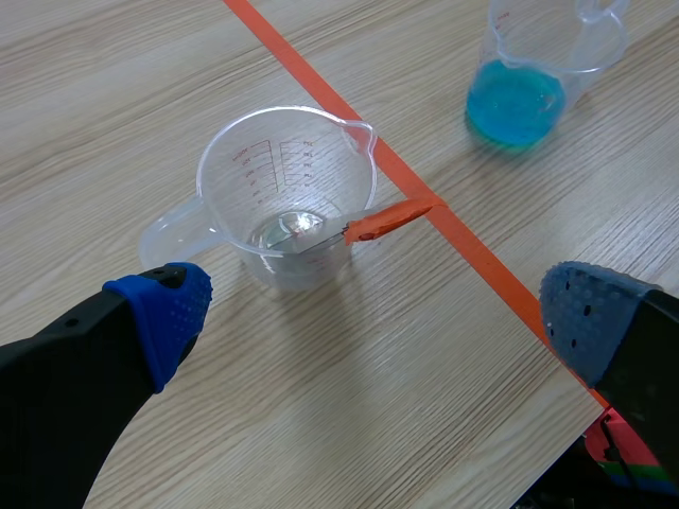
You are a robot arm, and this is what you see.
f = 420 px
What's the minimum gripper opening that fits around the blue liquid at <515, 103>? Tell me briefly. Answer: Somewhere near 0.071 m.
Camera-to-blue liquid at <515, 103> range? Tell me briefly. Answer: 0.303 m.
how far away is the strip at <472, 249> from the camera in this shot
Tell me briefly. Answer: About 0.302 m from the camera.
